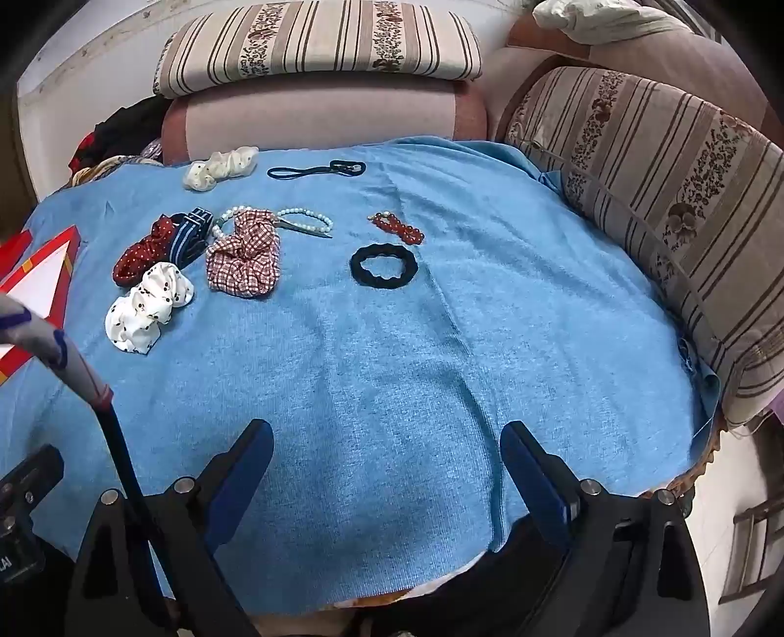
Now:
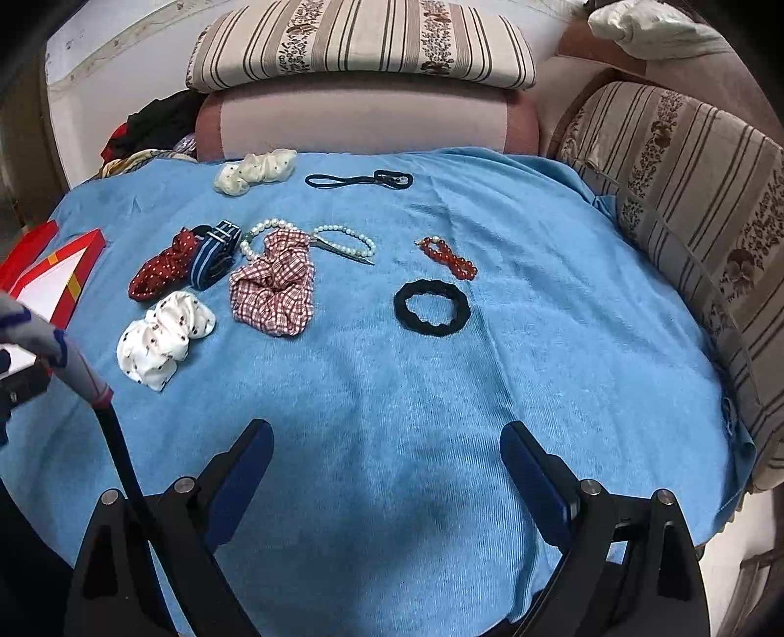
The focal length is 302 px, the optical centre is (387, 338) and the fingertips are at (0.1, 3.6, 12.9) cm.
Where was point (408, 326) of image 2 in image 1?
[364, 282]
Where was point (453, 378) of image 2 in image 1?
[406, 320]
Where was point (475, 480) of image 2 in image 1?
[432, 401]
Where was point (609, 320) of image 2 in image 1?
[552, 271]
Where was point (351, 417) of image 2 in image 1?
[317, 353]
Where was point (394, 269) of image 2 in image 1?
[350, 240]
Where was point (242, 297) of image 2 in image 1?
[217, 267]
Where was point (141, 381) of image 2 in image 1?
[129, 346]
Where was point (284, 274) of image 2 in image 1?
[254, 243]
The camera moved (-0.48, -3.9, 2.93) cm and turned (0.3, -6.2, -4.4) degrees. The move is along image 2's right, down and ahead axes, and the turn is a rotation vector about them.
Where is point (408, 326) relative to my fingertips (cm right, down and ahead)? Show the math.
Match in image 1: (364, 282)
Lens distortion: small
With the camera's turn undone = (364, 282) rotated by (-0.3, 6.2, 4.4) degrees = (401, 283)
Parallax in y = 283 − 326 = -43 px
Pixels from centre = 283 − 338 = -55 px
Depth = (focal length × move down − pixels from centre × move ahead) ÷ parallax = (302 × (-3.9) − (-55) × 2.93) ÷ (-43) = (-1177.8 − (-161.15)) ÷ (-43) = -1016.65 ÷ (-43) = 23.6 cm
Right of the camera = (x − centre x) × depth ÷ focal length = (408 − 387) × 23.6 ÷ 302 = 1.6 cm
Down from the camera = (y − centre y) × depth ÷ focal length = (326 − 338) × 23.6 ÷ 302 = -0.9 cm
From the fingertips = (right, down, depth) − fingertips = (1.6, -0.9, 23.6) − (0.1, 3.6, 12.9) = (1.5, -4.5, 10.7) cm
Between the fingers? no
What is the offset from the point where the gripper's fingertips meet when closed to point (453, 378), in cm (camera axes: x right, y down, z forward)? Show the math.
Match in image 1: (406, 320)
Lens distortion: small
With the camera's turn undone = (406, 320) rotated by (-0.3, 6.2, 4.4) degrees = (440, 324)
Parallax in y = 324 − 378 = -54 px
Pixels from centre = 324 − 338 = -14 px
Depth = (focal length × move down − pixels from centre × move ahead) ÷ parallax = (302 × (-3.9) − (-14) × 2.93) ÷ (-54) = (-1177.8 − (-41.02)) ÷ (-54) = -1136.78 ÷ (-54) = 21.1 cm
Right of the camera ≈ 4.8 cm
Down from the camera ≈ 2.9 cm
From the fingertips = (right, down, depth) − fingertips = (4.8, 2.9, 21.1) − (0.1, 3.6, 12.9) = (4.7, -0.7, 8.2) cm
Between the fingers? no
